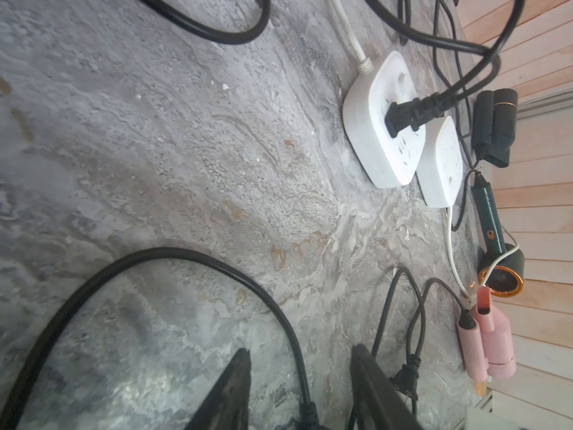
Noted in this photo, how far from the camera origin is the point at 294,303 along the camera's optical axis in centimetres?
16.6

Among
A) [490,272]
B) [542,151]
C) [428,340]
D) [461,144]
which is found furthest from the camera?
[542,151]

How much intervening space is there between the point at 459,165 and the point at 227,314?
35.9 cm

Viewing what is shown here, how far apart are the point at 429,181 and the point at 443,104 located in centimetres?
13.8

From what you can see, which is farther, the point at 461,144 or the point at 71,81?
the point at 461,144

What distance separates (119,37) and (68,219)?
75 millimetres

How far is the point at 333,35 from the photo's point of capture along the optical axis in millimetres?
202

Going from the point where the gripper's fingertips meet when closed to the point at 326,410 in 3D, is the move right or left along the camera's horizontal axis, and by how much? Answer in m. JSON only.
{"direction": "right", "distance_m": 0.026}

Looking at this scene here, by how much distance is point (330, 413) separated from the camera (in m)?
0.19

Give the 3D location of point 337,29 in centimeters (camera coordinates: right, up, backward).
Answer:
(4.5, 14.8, -20.6)

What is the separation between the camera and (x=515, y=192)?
0.64 metres

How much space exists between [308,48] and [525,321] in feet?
2.62

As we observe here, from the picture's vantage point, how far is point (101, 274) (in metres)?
0.10

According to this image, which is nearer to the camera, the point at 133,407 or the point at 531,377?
the point at 133,407

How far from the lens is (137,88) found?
11.3 cm

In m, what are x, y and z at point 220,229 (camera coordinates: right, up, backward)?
(-0.035, -0.008, -0.135)

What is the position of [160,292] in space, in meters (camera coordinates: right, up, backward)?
(-0.058, -0.034, -0.116)

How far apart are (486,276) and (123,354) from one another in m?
0.61

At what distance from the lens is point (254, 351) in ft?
0.47

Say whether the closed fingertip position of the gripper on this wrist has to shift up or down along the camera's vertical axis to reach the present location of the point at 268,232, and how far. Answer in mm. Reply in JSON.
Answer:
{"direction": "up", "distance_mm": 41}

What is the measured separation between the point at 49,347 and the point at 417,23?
1.472ft

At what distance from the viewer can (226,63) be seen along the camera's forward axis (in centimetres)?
14.1

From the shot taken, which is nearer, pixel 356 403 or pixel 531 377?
pixel 356 403

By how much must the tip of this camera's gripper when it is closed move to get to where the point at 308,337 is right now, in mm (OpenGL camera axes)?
(11, -32, -80)

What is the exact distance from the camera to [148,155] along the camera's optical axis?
0.377ft

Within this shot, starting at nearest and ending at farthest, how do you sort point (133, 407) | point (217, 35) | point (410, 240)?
1. point (133, 407)
2. point (217, 35)
3. point (410, 240)

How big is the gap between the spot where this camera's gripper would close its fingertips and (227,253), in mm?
66
